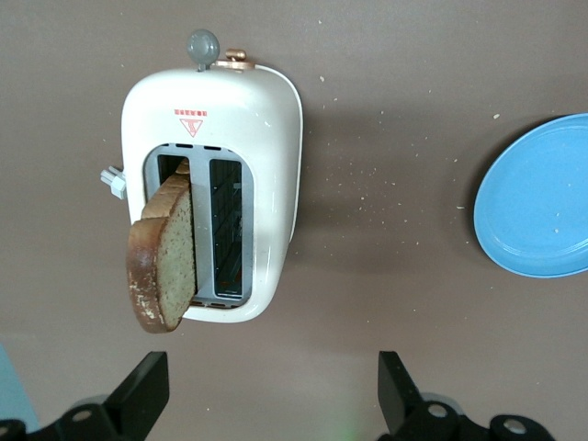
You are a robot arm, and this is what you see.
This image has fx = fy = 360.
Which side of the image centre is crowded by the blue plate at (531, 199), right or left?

right

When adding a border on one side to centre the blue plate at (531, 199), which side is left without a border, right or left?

left

